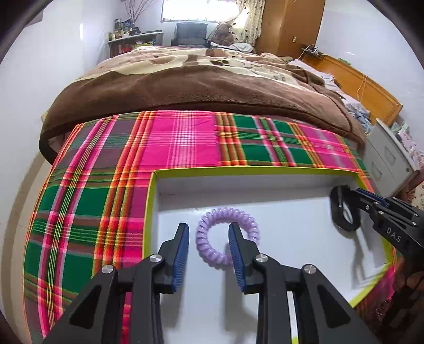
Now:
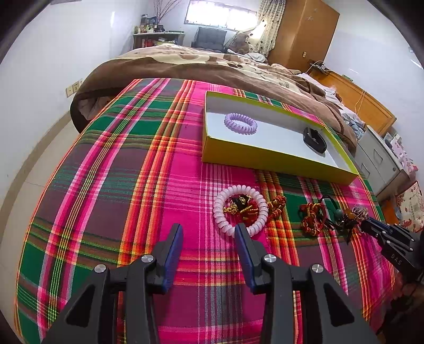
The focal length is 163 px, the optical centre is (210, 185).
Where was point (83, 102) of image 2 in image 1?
[50, 139]
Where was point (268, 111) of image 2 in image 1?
[279, 177]
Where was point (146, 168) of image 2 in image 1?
out of view
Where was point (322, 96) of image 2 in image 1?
[322, 85]
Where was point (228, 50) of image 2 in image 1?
[211, 43]
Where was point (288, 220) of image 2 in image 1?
out of view
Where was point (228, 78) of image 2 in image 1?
[210, 82]
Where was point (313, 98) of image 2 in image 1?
[313, 89]
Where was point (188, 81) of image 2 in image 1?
[144, 116]
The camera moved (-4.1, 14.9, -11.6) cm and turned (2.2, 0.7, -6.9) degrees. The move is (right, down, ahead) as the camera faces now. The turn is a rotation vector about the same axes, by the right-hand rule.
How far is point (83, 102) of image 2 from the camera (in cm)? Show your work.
Same point in image 1: (50, 139)
Lens distortion: too large to triangulate
Depth by eye ≈ 55.6 cm
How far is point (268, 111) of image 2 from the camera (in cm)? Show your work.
Same point in image 1: (279, 177)
Lens distortion: too large to triangulate
Depth by eye ≈ 27.5 cm
